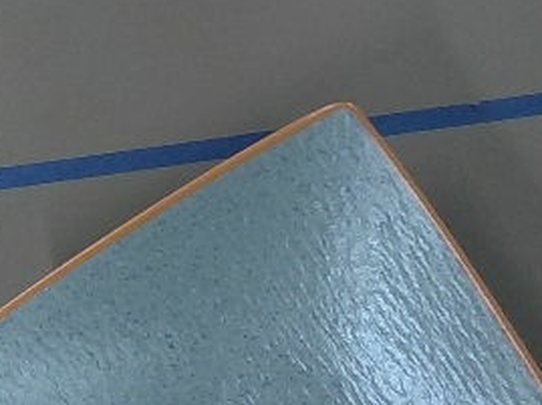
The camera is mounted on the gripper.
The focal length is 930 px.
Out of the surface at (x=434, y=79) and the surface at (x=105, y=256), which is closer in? The surface at (x=105, y=256)
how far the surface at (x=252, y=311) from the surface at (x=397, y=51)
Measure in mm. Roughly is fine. Approx. 145 mm
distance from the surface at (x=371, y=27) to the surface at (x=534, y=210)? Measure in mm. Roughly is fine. Approx. 115 mm
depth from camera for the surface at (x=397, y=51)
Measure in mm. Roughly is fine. Approx. 444 mm
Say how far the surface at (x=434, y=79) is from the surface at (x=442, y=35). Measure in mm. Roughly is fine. Approx. 21 mm
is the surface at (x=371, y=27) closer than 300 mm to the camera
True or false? False
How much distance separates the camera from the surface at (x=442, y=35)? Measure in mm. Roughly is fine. Approx. 445 mm
